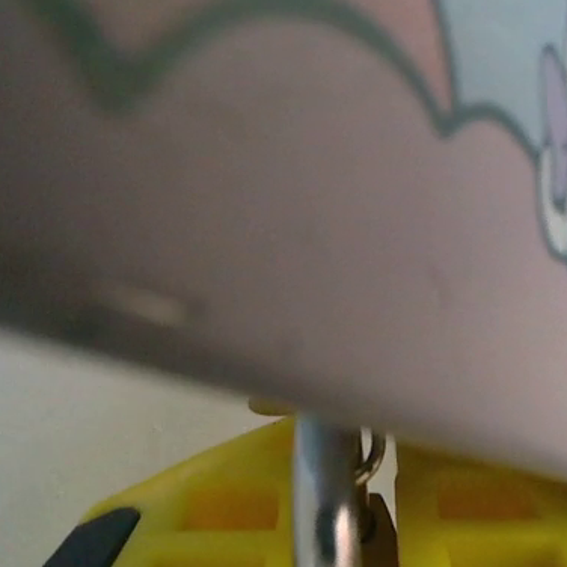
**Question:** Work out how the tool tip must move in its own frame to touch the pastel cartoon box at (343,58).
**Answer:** 2 mm to the left, 64 mm up and 25 mm back.

